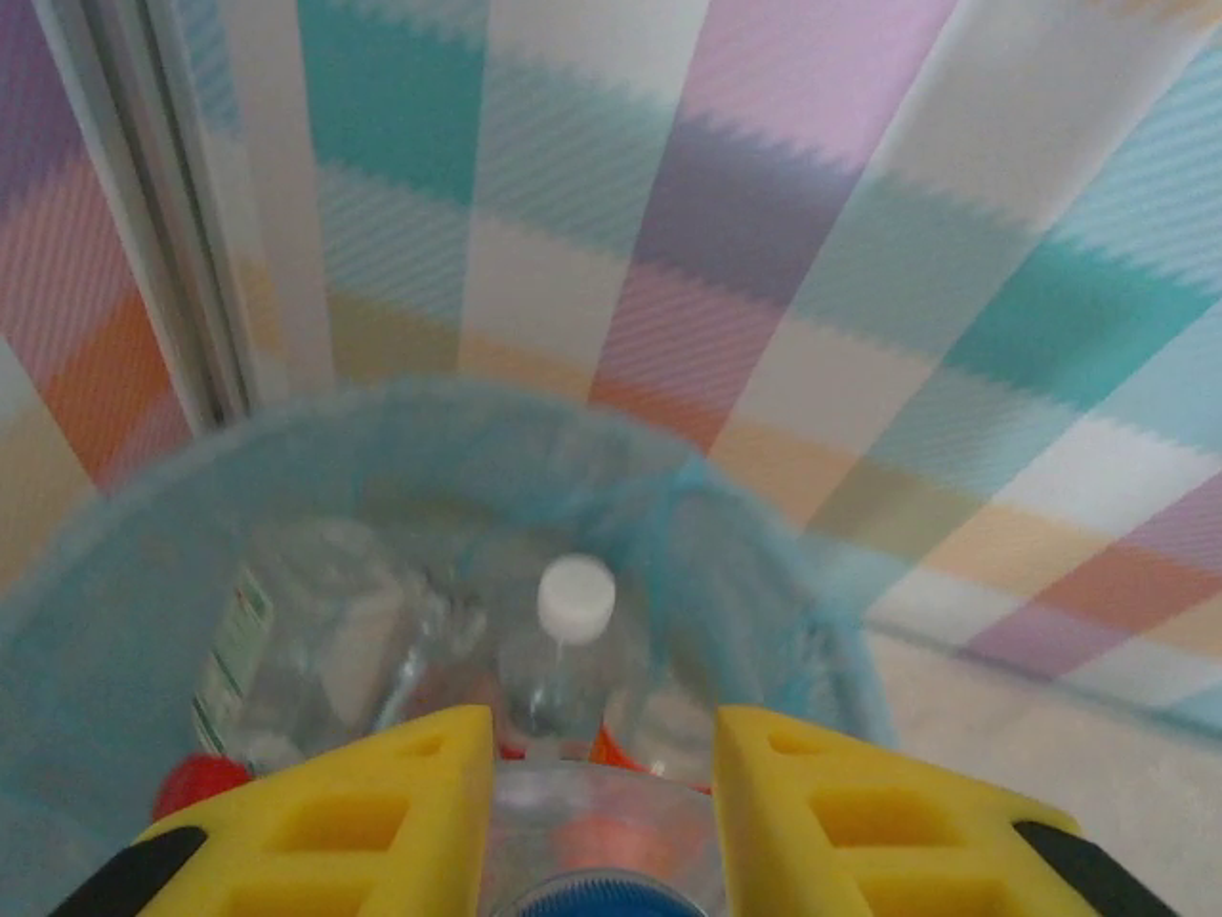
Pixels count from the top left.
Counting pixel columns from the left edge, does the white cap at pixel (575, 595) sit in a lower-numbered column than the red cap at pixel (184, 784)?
no

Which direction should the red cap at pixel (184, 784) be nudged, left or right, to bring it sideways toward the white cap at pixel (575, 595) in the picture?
right

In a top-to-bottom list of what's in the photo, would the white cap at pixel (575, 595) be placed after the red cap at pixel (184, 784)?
no

